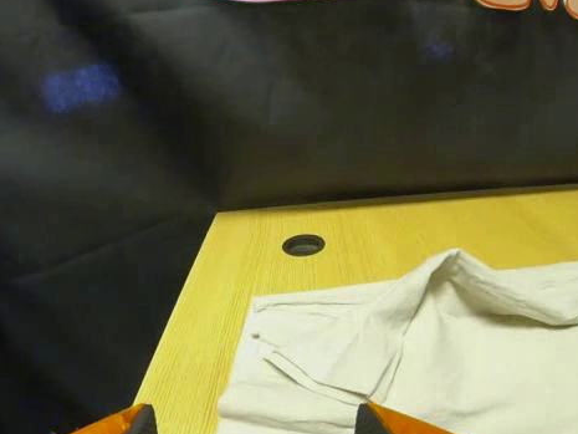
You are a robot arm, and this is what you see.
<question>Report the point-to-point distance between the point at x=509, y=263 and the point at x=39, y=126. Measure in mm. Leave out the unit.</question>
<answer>627</answer>
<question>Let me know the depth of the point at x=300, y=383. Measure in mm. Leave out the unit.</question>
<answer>270</answer>
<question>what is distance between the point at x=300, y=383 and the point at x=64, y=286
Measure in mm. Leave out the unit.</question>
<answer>489</answer>
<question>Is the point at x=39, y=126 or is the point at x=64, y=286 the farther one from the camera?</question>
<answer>point at x=64, y=286</answer>
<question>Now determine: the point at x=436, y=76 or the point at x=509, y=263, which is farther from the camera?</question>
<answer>point at x=436, y=76</answer>
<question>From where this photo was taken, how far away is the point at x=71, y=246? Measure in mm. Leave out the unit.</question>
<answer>549</answer>
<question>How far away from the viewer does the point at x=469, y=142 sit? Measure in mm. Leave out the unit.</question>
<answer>544</answer>
